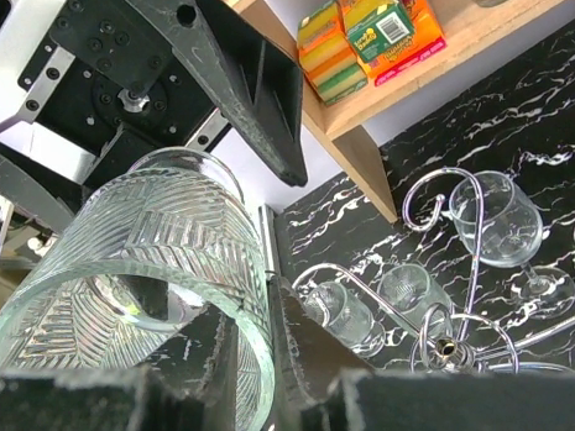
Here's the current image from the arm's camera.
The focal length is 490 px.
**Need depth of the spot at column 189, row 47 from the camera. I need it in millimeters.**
Its depth is about 192 millimeters.

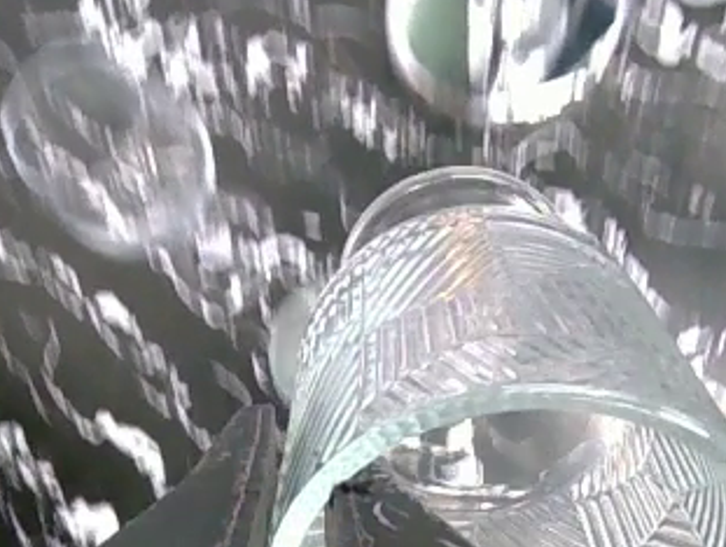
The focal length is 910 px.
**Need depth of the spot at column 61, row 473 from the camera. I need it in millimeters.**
Its depth is about 533 millimeters.

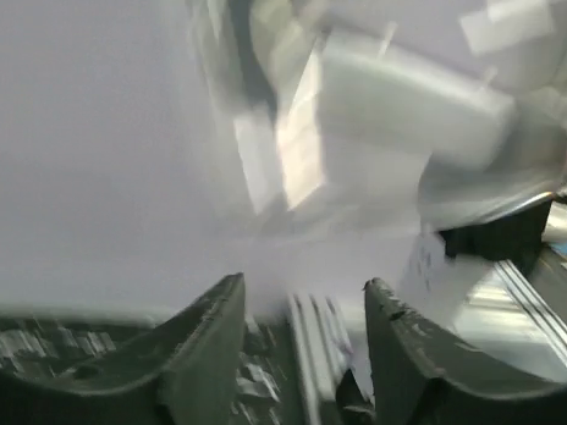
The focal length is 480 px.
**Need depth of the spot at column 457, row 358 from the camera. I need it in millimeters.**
Its depth is about 81 millimeters.

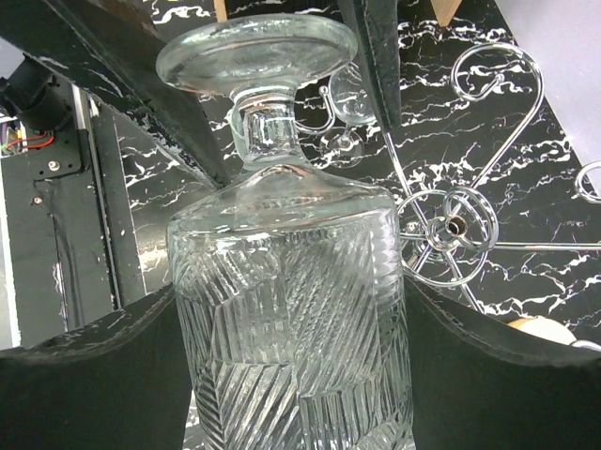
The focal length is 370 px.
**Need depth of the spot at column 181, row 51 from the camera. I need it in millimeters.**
Its depth is about 91 millimeters.

